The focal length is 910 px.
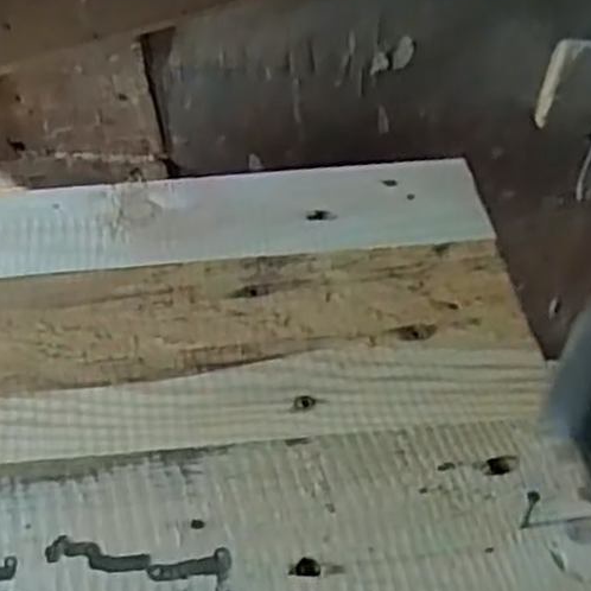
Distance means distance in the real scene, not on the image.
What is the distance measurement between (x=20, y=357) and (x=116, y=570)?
0.124m

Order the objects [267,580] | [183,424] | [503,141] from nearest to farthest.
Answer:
[267,580] → [183,424] → [503,141]

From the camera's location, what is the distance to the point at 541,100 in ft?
3.287

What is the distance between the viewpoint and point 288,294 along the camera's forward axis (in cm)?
43.5

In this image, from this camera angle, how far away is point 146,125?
106.5 centimetres

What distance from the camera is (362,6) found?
0.937 meters

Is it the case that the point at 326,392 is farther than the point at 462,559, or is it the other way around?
the point at 326,392

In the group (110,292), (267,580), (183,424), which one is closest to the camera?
(267,580)

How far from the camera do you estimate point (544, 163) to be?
110.2 centimetres

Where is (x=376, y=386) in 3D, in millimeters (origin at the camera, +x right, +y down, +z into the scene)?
(35, 39, 391)

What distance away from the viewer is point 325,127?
106.8cm

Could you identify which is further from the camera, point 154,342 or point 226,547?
point 154,342

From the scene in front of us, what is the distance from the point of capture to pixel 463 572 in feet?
1.070

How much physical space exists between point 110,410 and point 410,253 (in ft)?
0.559

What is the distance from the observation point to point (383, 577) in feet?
1.063

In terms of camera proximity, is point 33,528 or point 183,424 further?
point 183,424

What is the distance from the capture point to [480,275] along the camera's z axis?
1.461 feet

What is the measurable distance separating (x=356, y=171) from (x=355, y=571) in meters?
0.249

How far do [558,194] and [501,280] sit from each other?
2.378 feet

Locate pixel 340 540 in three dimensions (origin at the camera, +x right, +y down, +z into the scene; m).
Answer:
(0.017, 0.092, 0.335)

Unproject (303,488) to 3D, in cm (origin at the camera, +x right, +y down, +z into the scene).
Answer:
(0.3, 7.6, 35.2)

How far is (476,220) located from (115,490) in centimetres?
23.4

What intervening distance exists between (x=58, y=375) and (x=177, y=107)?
2.293ft
